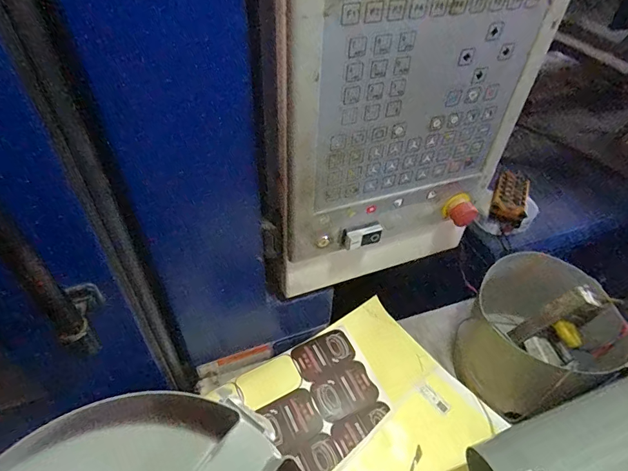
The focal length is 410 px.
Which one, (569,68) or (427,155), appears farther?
(569,68)

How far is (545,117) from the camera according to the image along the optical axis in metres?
1.759

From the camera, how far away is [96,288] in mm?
470

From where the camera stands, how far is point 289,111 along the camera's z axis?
41.6 centimetres

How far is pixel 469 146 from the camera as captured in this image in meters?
0.559

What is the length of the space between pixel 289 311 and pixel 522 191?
676 millimetres

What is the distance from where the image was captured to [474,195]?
63.9cm

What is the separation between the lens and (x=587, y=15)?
4.813ft

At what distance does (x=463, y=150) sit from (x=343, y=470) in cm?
51.1

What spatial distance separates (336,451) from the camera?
2.128 ft

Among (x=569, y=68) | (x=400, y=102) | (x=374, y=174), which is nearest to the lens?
(x=400, y=102)

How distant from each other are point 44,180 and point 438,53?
1.317 ft

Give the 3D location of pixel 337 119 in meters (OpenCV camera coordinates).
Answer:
(0.026, -0.127, 0.444)

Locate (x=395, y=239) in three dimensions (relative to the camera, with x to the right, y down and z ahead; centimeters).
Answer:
(13.2, 0.7, 66.0)

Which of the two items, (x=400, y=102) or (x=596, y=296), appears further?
(x=596, y=296)

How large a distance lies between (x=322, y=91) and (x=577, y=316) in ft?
1.899

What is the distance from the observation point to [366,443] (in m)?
0.649

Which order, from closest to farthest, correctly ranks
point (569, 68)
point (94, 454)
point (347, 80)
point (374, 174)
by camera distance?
point (94, 454) < point (347, 80) < point (374, 174) < point (569, 68)

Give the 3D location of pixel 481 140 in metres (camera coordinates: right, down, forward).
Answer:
(0.231, -0.131, 0.560)

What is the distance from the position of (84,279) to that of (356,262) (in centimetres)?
38.7

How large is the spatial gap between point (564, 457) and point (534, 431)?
0.048 m

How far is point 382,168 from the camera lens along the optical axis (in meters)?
0.525

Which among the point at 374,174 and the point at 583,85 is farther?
the point at 583,85
